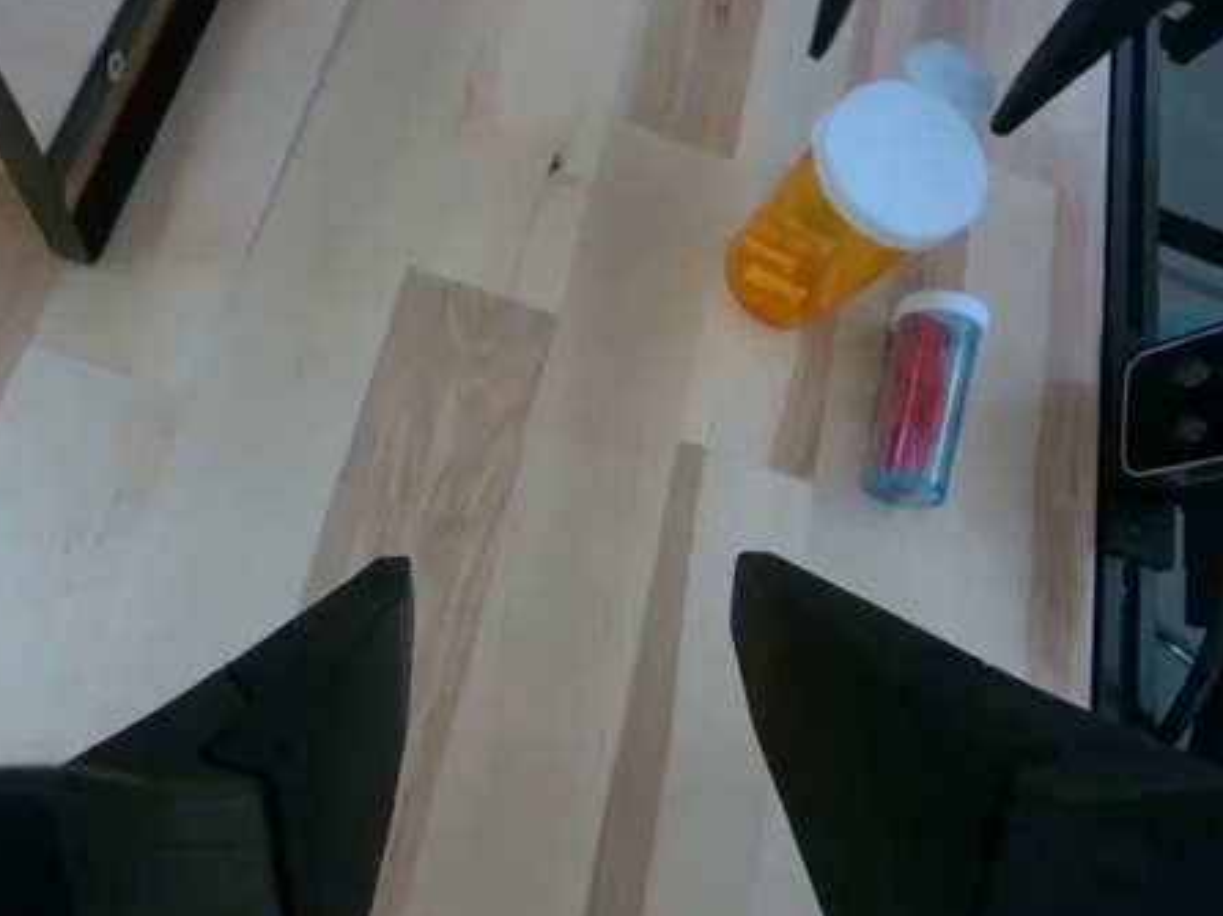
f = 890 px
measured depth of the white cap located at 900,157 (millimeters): 222
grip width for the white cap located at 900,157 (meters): 0.045
